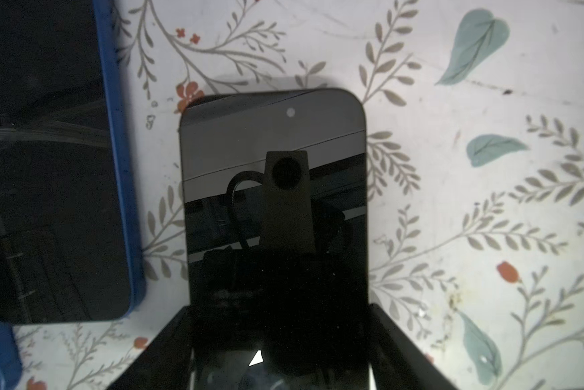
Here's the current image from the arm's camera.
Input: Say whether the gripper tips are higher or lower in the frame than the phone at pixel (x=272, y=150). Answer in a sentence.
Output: The gripper tips are lower in the frame.
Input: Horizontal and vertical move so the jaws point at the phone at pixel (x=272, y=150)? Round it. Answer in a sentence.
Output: 0.00 m left and 0.06 m up should do it.
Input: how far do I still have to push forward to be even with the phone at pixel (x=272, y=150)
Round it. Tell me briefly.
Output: Approximately 0.02 m.
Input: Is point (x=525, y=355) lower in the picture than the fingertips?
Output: Yes.
